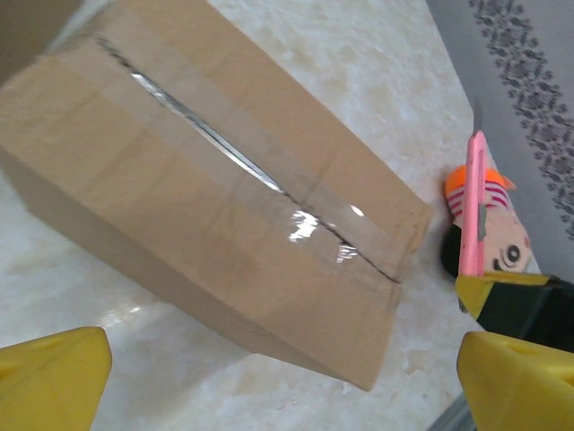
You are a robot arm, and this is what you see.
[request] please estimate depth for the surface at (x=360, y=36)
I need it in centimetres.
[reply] 52.3 centimetres
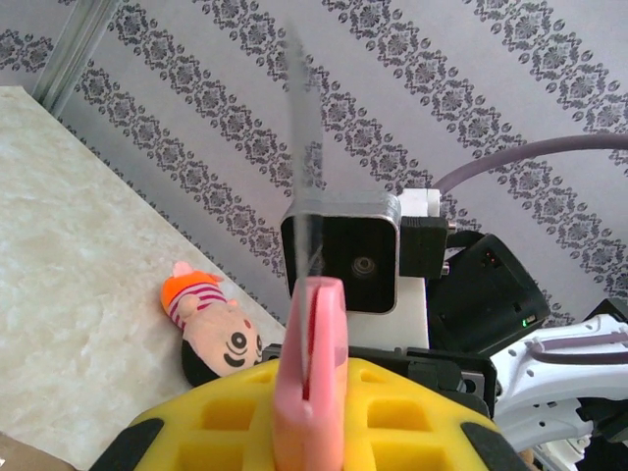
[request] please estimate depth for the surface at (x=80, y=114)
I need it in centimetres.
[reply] 72.4 centimetres
